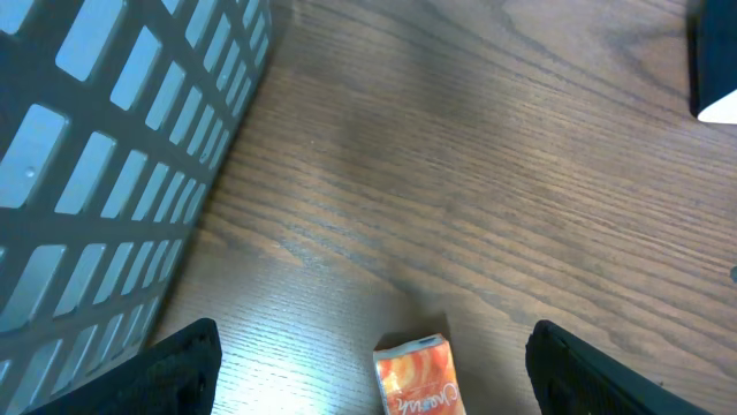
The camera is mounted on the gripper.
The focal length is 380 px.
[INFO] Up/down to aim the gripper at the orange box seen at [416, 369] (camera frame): Down
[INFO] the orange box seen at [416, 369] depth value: 9.6 inches
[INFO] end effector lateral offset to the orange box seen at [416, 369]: Right by 1.2 inches
